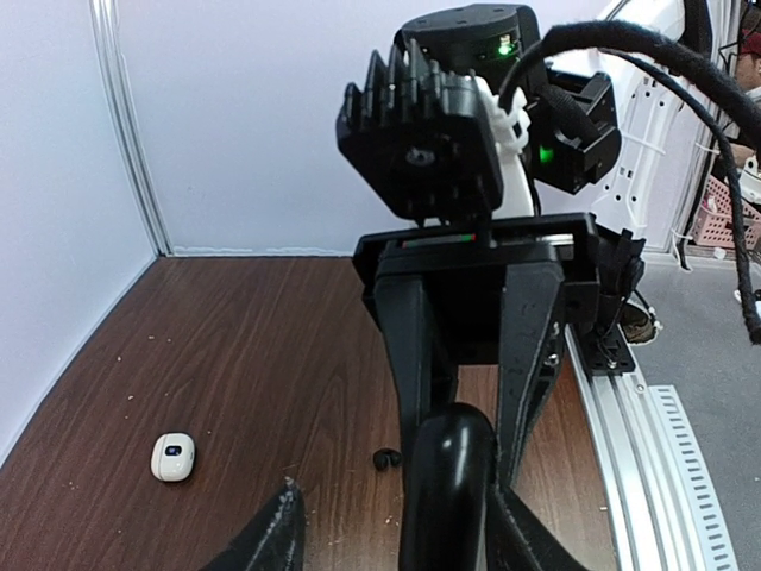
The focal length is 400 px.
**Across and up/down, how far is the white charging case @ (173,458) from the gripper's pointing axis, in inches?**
Shift 8.6 inches left and 7.7 inches down.

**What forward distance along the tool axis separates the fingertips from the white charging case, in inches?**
Close to 6.8 inches.

